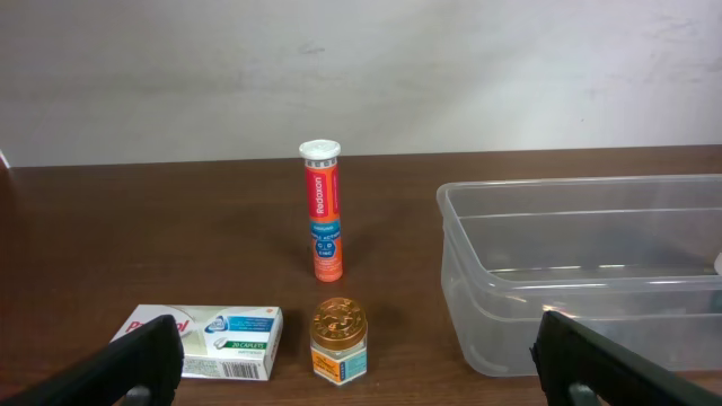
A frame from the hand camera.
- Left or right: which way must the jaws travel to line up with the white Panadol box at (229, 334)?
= left
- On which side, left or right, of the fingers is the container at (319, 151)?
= left
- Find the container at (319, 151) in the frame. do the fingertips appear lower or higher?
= lower
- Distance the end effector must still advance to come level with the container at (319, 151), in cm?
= 20.6
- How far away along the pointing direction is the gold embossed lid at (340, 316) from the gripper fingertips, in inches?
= 4.8
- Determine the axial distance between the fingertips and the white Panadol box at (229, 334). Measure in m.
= 0.126
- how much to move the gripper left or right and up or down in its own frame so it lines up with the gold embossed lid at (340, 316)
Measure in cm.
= left 1.5 / down 10.8
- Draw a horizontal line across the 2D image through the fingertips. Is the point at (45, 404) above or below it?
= below
